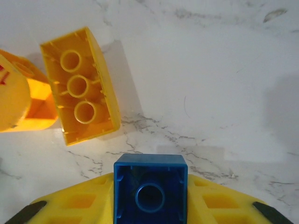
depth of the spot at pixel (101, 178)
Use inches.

3.3

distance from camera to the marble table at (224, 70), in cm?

11.8

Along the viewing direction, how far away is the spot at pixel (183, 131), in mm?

120

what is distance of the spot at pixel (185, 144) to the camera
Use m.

0.119

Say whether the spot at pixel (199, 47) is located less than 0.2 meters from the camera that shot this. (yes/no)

yes

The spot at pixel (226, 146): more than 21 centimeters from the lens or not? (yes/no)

no

